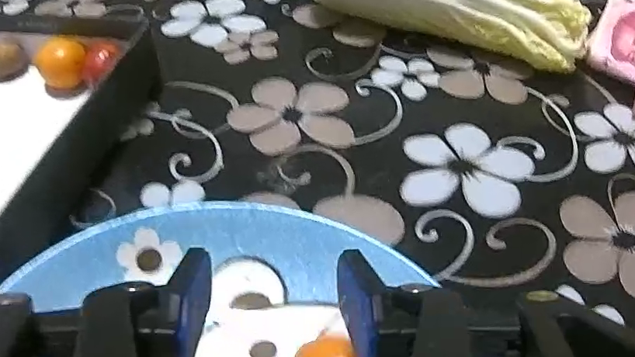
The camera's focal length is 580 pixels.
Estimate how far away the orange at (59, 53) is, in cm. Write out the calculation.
True size ≈ 3.4 cm
Edges: (54, 88), (63, 35)
Size in the image = √((63 - 54)² + (88 - 35)²) = 54 px
Distance = focal length × true size / size in the image = 580 × 3.4 / 54 = 36.5 cm
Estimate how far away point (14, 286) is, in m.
0.208
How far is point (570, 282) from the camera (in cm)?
23.5
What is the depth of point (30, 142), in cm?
32.5
